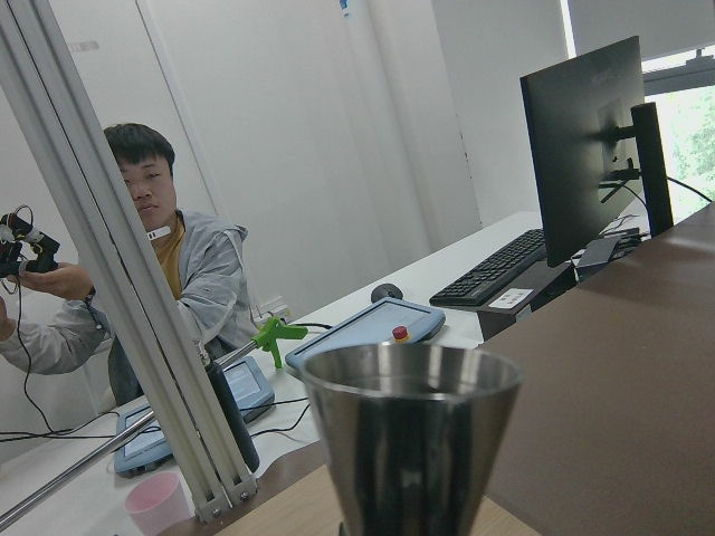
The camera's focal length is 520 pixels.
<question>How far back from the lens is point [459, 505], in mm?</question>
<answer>approximately 207 mm</answer>
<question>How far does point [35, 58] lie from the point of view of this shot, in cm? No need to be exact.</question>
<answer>approximately 45 cm</answer>
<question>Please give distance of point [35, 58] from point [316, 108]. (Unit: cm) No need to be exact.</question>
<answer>approximately 233 cm</answer>
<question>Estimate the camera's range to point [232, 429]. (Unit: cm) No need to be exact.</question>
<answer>approximately 78 cm</answer>
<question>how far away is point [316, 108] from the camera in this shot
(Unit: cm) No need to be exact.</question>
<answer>approximately 268 cm</answer>
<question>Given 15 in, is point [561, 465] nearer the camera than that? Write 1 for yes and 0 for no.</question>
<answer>0</answer>
